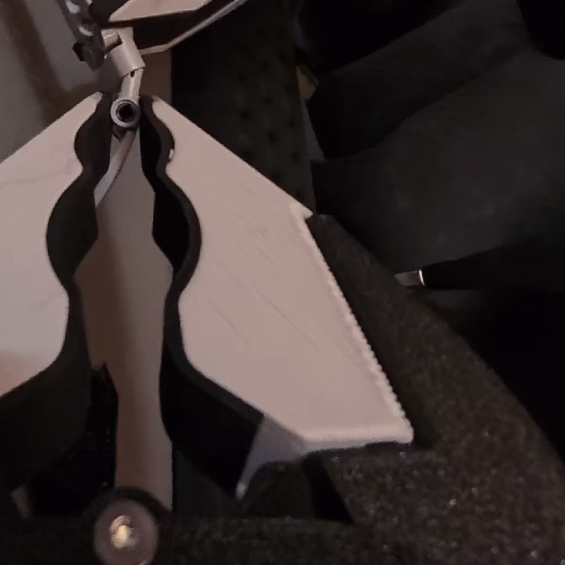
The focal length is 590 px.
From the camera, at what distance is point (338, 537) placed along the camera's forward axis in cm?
6.0

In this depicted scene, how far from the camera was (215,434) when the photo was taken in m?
0.08

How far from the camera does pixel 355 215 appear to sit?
1.184ft

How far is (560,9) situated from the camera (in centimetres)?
21.0

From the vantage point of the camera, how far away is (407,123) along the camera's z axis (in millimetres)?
356
